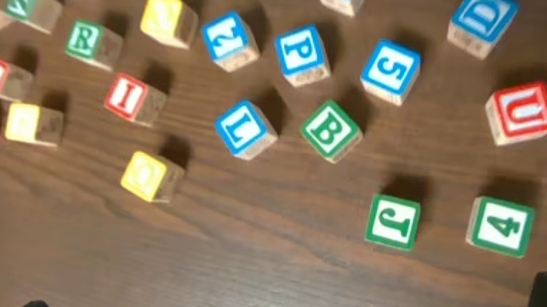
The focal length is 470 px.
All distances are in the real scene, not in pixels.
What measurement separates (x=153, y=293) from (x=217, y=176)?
0.350 ft

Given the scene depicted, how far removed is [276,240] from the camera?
1.127ft

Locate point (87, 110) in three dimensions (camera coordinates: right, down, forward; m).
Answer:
(-0.162, -0.037, 0.406)

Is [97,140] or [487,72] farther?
[97,140]

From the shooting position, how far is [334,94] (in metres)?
0.344

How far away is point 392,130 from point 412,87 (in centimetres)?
3.4

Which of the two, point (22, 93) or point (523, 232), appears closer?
point (523, 232)

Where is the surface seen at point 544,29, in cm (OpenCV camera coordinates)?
(18.2, -8.3, 30.8)

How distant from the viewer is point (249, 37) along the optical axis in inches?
13.56

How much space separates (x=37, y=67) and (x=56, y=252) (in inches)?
6.67

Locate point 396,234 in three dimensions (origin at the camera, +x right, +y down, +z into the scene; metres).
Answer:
(0.077, 0.051, 0.291)

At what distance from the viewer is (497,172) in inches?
12.05

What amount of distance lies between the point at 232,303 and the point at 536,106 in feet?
0.809

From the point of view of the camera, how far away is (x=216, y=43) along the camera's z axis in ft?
1.126

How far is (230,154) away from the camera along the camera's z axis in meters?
0.362

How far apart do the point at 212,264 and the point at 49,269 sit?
15.3 cm

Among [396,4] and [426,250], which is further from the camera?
[396,4]

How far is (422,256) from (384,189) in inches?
2.03

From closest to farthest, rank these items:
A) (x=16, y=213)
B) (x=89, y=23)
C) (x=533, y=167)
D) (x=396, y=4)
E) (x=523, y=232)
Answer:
(x=523, y=232) < (x=533, y=167) < (x=396, y=4) < (x=89, y=23) < (x=16, y=213)

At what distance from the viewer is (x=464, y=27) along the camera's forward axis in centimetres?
29.3

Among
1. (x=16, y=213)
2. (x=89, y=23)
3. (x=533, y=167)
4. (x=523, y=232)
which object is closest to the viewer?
(x=523, y=232)

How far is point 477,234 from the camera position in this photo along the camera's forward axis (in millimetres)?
278

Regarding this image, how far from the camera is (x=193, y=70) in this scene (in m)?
0.380
